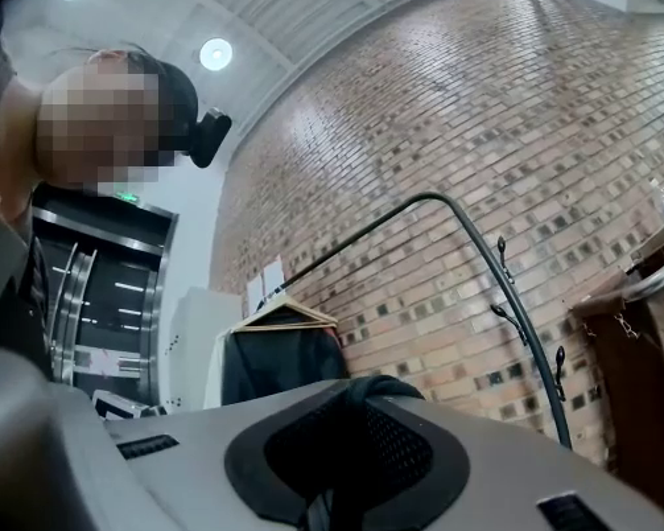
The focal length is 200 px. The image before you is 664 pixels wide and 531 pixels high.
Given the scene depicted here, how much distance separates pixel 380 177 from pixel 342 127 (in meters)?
0.734

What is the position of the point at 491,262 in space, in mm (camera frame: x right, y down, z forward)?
(372, -12, 381)

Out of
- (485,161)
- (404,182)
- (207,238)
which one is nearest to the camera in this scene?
(485,161)

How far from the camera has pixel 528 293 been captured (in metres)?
0.450

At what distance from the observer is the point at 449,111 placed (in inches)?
31.68

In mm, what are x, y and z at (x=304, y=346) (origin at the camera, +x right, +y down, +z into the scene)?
(-119, 332, 784)

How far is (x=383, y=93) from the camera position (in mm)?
1200

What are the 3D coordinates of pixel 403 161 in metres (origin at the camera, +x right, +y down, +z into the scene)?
(0.349, -0.532, 0.912)

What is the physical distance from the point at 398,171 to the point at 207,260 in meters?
2.551

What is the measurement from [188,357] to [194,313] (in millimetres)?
308

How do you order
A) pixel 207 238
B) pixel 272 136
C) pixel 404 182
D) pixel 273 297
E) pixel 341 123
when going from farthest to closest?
pixel 207 238 > pixel 272 136 > pixel 341 123 > pixel 273 297 > pixel 404 182

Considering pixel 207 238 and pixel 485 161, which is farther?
pixel 207 238

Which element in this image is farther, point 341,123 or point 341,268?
point 341,123

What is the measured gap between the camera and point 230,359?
658mm

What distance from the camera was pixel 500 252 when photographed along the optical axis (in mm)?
378

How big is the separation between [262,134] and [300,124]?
1.267 m

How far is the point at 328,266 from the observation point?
1050 mm

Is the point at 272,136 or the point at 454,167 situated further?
the point at 272,136

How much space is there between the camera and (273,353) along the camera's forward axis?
72.0 centimetres

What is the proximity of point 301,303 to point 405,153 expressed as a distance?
3.213 feet

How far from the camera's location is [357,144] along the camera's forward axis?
1189 millimetres

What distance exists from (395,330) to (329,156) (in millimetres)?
1240

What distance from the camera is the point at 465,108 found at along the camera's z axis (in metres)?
0.746
